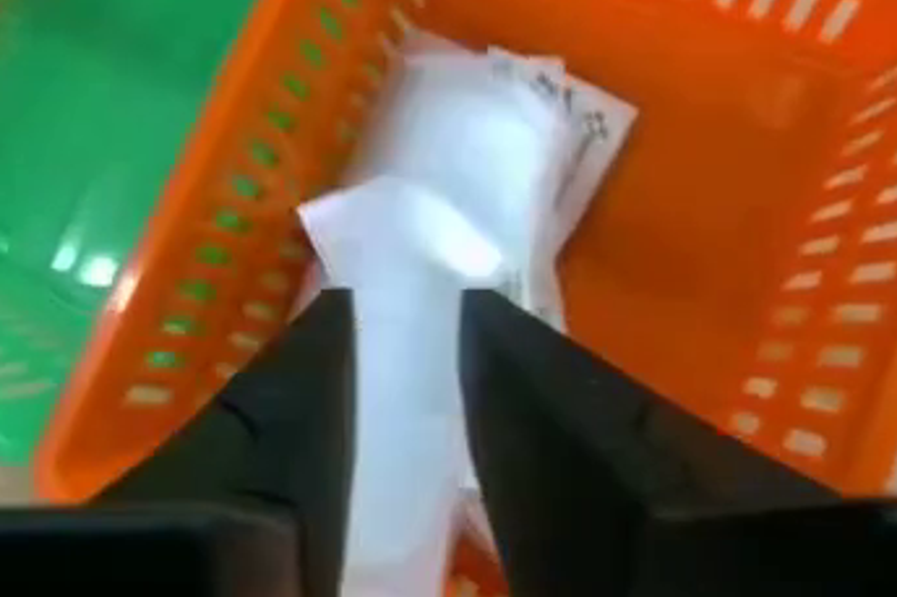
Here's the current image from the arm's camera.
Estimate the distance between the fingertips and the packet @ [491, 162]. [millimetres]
60 mm
